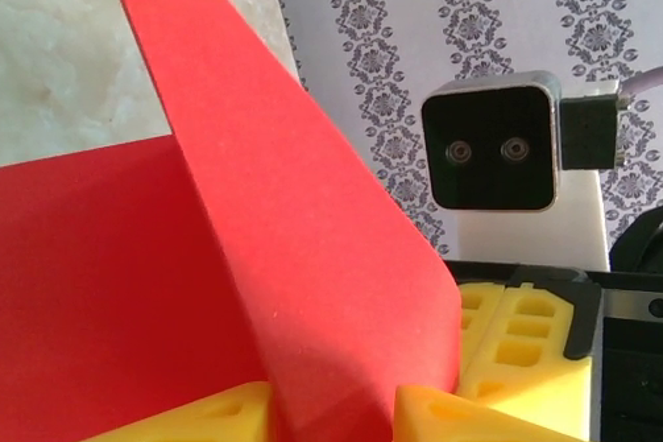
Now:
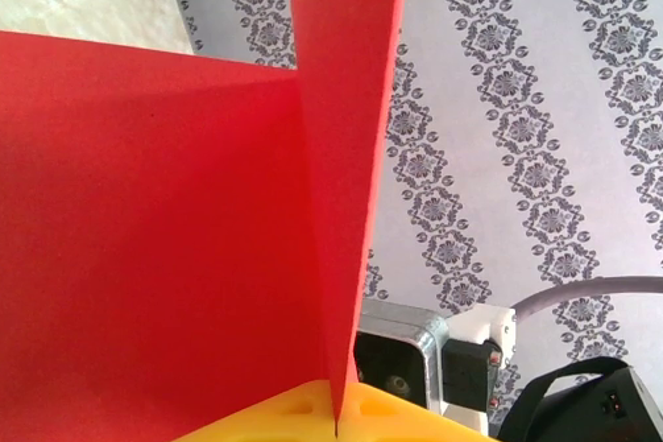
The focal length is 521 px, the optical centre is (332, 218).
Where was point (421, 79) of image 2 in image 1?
[506, 29]
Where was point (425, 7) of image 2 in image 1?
out of view
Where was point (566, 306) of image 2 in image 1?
hidden
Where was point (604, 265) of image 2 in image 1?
out of view
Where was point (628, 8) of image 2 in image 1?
out of view
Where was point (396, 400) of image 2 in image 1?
on the gripper
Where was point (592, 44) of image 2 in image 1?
out of view
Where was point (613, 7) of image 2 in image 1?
out of view
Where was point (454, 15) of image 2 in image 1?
out of view
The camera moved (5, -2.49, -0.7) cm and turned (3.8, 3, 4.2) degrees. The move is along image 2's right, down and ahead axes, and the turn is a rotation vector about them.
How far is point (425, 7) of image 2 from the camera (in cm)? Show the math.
Match in image 1: out of view, so can't triangulate
Depth by eye ≈ 64.7 cm
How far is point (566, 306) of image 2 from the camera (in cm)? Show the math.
Match in image 1: hidden, so can't triangulate
Depth by eye ≈ 66.6 cm
